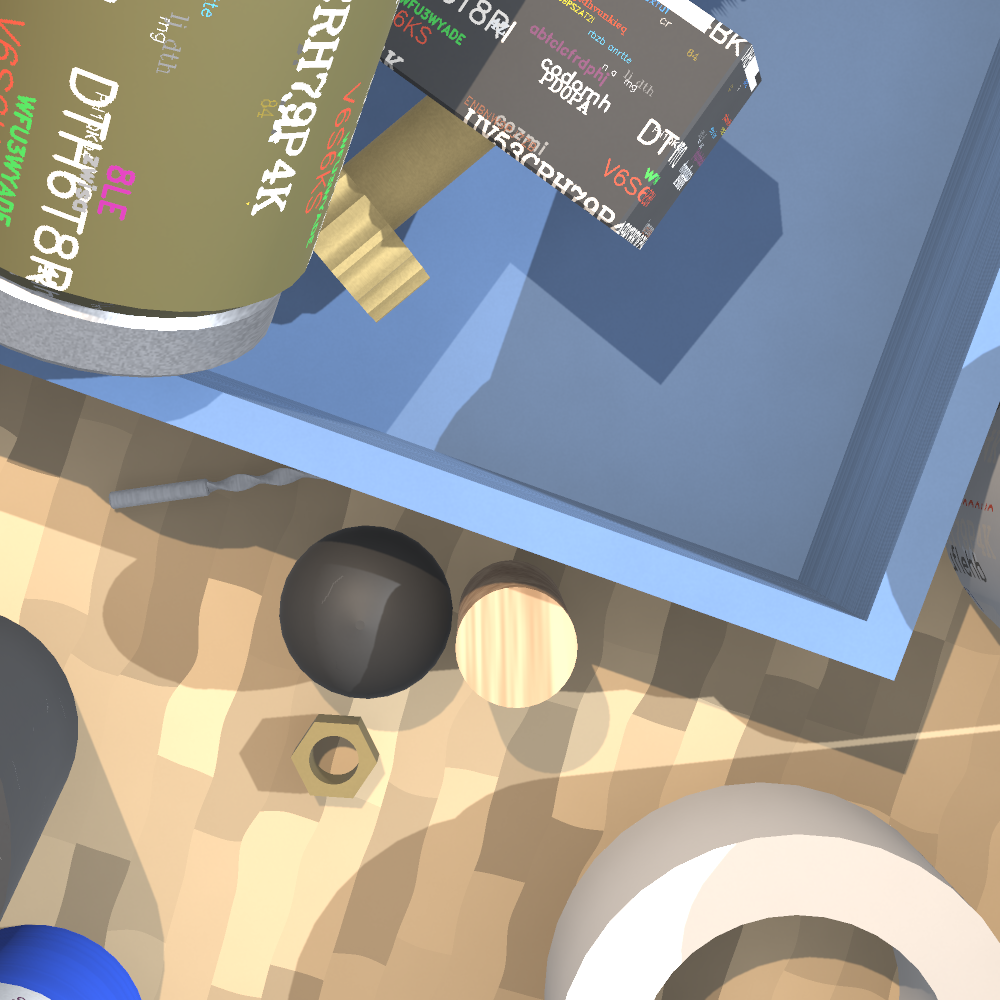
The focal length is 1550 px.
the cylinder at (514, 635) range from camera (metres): 0.351
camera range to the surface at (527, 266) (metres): 0.397
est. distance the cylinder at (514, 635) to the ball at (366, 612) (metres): 0.037
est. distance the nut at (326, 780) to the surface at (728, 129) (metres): 0.197
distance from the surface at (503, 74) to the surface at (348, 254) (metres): 0.056
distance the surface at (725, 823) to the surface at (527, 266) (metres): 0.148
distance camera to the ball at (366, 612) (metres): 0.363
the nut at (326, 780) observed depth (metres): 0.401
